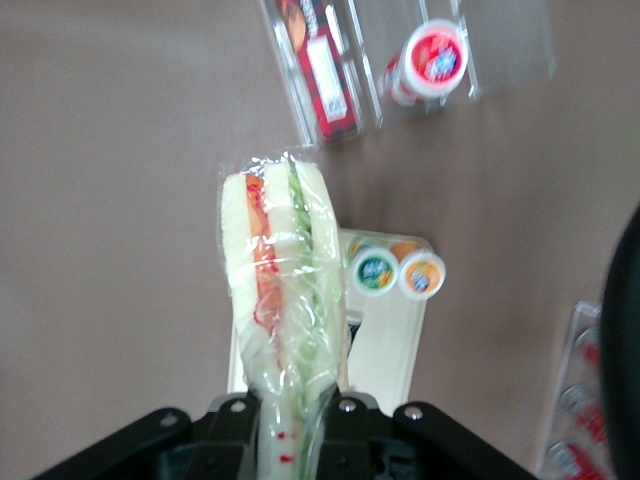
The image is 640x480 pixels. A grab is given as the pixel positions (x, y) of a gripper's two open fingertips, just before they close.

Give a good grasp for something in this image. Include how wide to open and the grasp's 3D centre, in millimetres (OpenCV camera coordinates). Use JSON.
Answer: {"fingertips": [[402, 28], [447, 104]], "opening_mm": 79, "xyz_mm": [92, -158, 350]}

